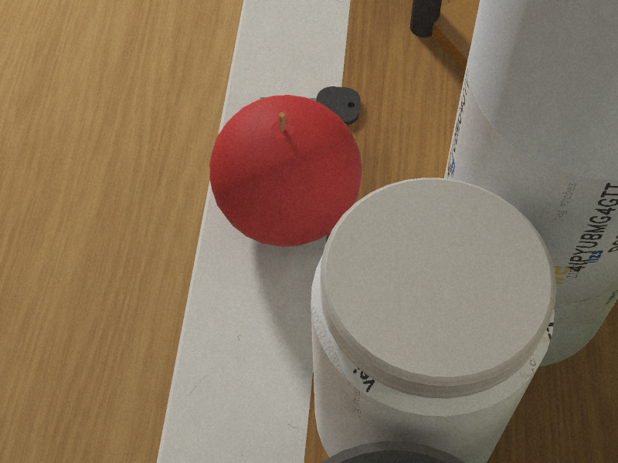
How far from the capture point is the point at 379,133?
481mm

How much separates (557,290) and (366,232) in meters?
0.096

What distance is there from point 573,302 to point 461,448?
3.15 inches

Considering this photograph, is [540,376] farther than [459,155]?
Yes

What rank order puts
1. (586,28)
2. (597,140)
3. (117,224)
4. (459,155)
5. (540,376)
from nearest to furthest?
(586,28) < (597,140) < (459,155) < (540,376) < (117,224)

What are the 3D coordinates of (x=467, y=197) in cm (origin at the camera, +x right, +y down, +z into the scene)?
(5.3, -1.1, 29.7)

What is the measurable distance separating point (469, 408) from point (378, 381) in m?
0.030

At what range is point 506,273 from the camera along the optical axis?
11.10 inches

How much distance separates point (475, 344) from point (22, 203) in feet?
3.480

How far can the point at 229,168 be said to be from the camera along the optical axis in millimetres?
402

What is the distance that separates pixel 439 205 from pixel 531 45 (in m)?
0.067

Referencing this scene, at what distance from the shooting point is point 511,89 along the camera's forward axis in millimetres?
269

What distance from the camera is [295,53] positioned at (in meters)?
0.512

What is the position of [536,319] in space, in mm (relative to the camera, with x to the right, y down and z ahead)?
(70, 27, 273)

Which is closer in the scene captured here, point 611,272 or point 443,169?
point 611,272

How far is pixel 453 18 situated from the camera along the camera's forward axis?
50.8 centimetres

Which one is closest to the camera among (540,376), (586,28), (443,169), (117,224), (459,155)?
(586,28)

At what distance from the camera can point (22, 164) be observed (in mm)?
1262

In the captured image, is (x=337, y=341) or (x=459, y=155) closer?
(x=337, y=341)

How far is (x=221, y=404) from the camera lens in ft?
1.327

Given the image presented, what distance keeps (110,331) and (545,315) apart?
918 millimetres

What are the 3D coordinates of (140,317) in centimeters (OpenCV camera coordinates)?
(-21.7, 11.1, 113.5)

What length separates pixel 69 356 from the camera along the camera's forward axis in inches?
43.70
